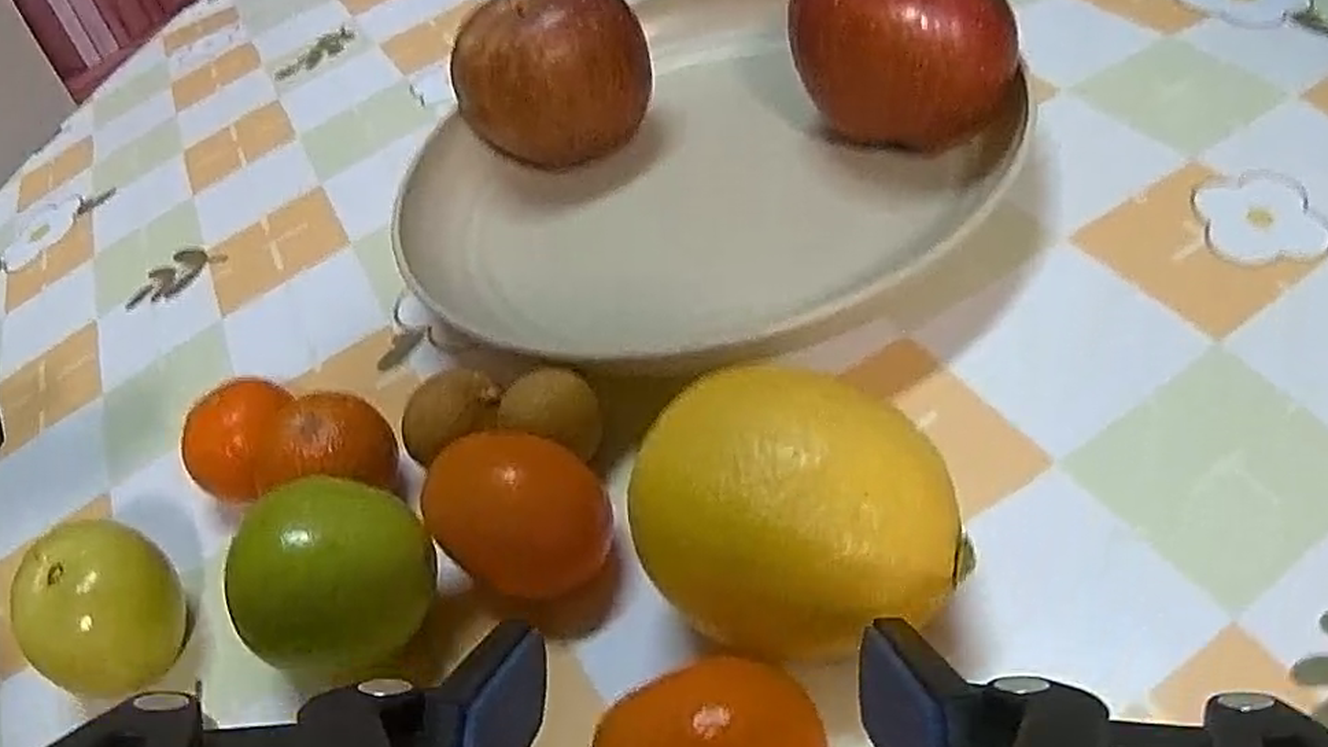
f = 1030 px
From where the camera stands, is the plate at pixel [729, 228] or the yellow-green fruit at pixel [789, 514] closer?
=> the yellow-green fruit
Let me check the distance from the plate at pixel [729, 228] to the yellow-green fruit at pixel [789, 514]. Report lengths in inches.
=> 6 in
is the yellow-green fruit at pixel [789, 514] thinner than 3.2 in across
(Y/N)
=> Y
